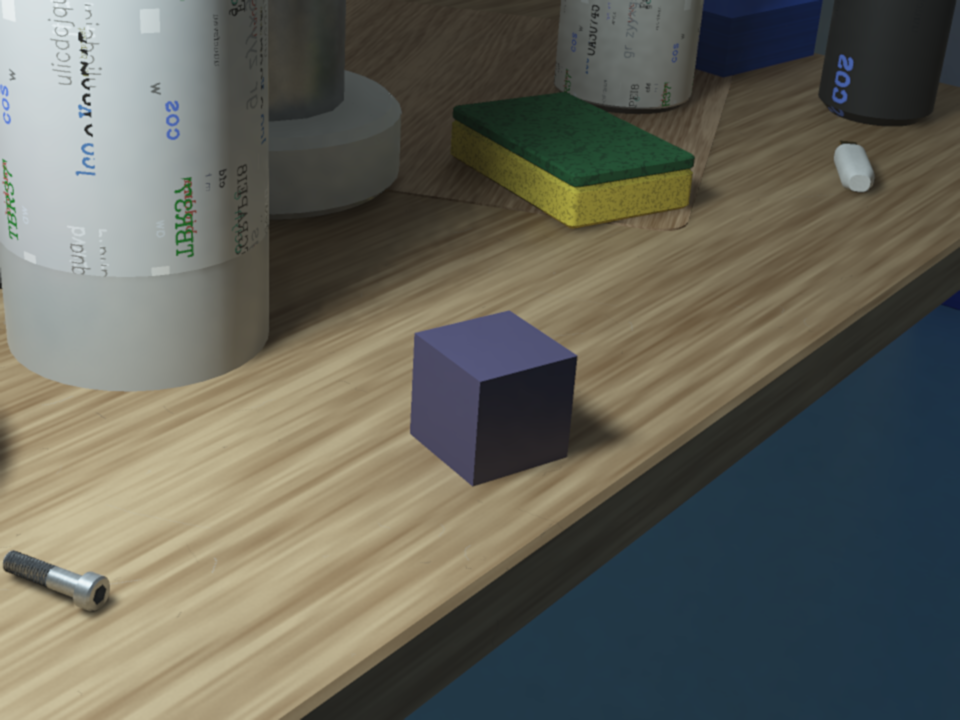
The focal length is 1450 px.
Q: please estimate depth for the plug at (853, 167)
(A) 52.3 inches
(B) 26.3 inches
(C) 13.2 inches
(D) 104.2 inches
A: B
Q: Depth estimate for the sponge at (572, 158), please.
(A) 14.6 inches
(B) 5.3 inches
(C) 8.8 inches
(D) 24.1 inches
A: D
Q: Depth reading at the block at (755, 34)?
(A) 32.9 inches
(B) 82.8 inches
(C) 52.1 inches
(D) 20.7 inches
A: A
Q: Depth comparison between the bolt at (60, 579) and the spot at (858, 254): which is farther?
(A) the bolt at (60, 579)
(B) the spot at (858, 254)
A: B
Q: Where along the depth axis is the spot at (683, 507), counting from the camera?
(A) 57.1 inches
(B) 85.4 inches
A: B
